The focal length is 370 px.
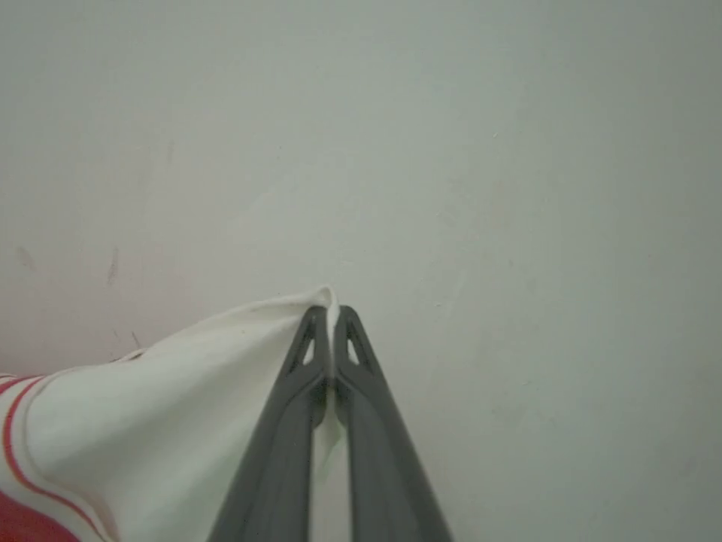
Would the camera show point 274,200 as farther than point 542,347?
No

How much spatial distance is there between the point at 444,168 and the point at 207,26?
154mm

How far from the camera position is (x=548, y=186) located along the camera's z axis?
0.225 m

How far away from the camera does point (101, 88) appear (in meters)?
0.218

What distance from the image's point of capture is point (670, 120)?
0.699 ft

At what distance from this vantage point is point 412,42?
20.6cm

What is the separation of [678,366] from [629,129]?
0.177 metres

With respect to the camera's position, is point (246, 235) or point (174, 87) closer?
point (174, 87)

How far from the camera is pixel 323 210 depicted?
0.240m

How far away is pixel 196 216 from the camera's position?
0.821 ft

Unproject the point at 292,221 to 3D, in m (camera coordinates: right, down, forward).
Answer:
(-0.044, -0.032, 0.243)

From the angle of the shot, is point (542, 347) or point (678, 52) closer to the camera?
point (678, 52)

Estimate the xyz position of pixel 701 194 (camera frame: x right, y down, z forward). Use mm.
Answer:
(199, -45, 226)

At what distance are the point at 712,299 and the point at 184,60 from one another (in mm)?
361

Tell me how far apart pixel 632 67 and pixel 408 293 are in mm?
174

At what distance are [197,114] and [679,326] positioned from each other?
1.108ft

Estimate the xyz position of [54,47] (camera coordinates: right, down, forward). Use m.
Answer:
(-0.181, -0.133, 0.210)

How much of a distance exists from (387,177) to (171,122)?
134 mm

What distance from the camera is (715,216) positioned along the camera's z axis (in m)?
0.233

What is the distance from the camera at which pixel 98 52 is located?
0.211 metres

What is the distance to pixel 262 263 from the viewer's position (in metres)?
0.253
